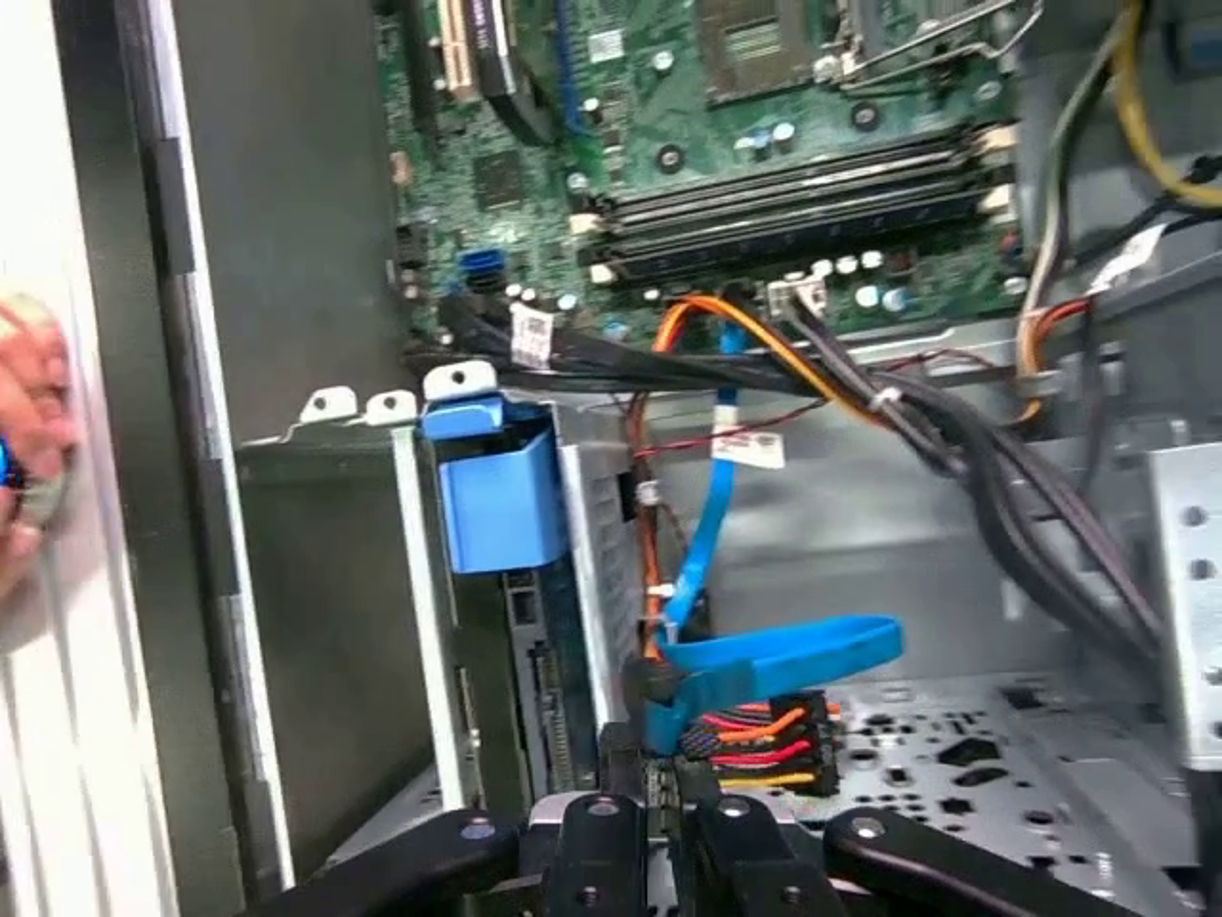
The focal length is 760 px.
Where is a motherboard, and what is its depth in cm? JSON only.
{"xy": [604, 157], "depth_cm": 30.9}
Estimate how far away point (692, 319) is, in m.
0.278
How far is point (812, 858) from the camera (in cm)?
10.5
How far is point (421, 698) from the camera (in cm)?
29.3
